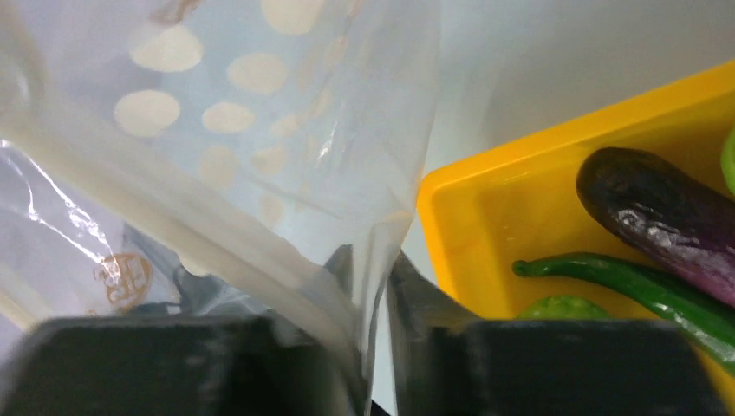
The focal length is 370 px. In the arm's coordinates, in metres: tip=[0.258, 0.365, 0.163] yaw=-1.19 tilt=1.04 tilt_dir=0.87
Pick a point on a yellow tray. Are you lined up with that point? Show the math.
Yellow tray: at (501, 211)
Going straight down, the gripper lands at: (493, 231)
Error right in the image ≈ 0.006 m
Error up in the image ≈ 0.014 m
Image right, in the arm's axes = (cos(yaw), sin(yaw)) = (cos(-1.19), sin(-1.19)) = (0.372, -0.928)
Image up, in the arm's axes = (-sin(yaw), cos(yaw)) = (0.928, 0.372)
Move = error right × image right + error up × image up = 0.006 × (0.372, -0.928) + 0.014 × (0.928, 0.372) = (0.015, 0.000) m
New position = tip + move = (0.258, 0.365) + (0.015, 0.000) = (0.273, 0.365) m
Length of the move = √(0.015² + 0.000²) = 0.015 m
Lined up (within 0.02 m)? 0.015 < 0.02, so yes
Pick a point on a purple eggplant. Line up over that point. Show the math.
Purple eggplant: at (654, 207)
Going straight down, the gripper lands at: (493, 231)
Error right in the image ≈ 0.090 m
Error up in the image ≈ 0.018 m
Image right, in the arm's axes = (cos(yaw), sin(yaw)) = (cos(-1.19), sin(-1.19)) = (0.372, -0.928)
Image up, in the arm's axes = (-sin(yaw), cos(yaw)) = (0.928, 0.372)
Move = error right × image right + error up × image up = 0.090 × (0.372, -0.928) + 0.018 × (0.928, 0.372) = (0.050, -0.077) m
New position = tip + move = (0.258, 0.365) + (0.050, -0.077) = (0.308, 0.288) m
Length of the move = √(0.050² + (-0.077)²) = 0.092 m
Lined up already (within 0.02 m)? 0.092 ≥ 0.02, so no
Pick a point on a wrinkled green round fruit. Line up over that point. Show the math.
Wrinkled green round fruit: at (560, 307)
Going straight down, the gripper lands at: (493, 231)
Error right in the image ≈ 0.050 m
Error up in the image ≈ -0.037 m
Image right, in the arm's axes = (cos(yaw), sin(yaw)) = (cos(-1.19), sin(-1.19)) = (0.372, -0.928)
Image up, in the arm's axes = (-sin(yaw), cos(yaw)) = (0.928, 0.372)
Move = error right × image right + error up × image up = 0.050 × (0.372, -0.928) + (-0.037) × (0.928, 0.372) = (-0.016, -0.060) m
New position = tip + move = (0.258, 0.365) + (-0.016, -0.060) = (0.242, 0.305) m
Length of the move = √((-0.016)² + (-0.060)²) = 0.062 m
Lined up already (within 0.02 m)? 0.062 ≥ 0.02, so no
